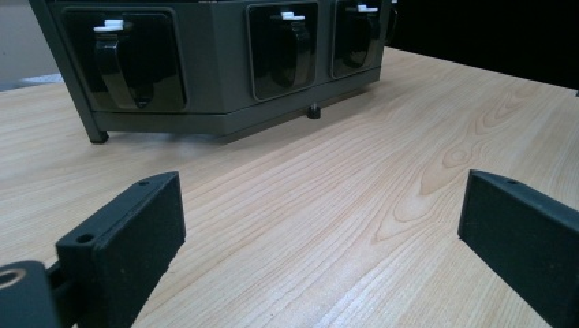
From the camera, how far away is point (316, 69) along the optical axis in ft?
0.948

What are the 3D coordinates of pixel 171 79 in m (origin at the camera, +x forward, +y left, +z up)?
(0.217, 0.087, 0.062)

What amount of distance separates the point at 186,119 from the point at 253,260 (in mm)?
134

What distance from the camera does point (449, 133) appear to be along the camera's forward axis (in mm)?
314

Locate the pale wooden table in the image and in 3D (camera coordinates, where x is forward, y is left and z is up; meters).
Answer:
[383, 178], at (0.242, -0.076, -0.011)

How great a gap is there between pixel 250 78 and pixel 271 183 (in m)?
0.087

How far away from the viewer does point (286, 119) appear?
0.324 metres

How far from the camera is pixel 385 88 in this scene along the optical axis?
422 mm

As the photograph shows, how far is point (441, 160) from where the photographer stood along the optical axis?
0.268m

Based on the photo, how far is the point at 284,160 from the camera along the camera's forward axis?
0.258 m

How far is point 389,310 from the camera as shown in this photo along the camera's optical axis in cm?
14.7

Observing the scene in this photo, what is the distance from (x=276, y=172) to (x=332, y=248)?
0.084 meters

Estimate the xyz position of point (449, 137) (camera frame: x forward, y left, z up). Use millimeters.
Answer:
(306, -166, 28)

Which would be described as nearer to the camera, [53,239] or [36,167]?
[53,239]

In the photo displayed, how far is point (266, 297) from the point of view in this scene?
0.151m

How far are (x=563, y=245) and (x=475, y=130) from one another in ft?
0.985

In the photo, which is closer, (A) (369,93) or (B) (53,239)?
(B) (53,239)

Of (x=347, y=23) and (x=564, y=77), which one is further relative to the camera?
(x=564, y=77)
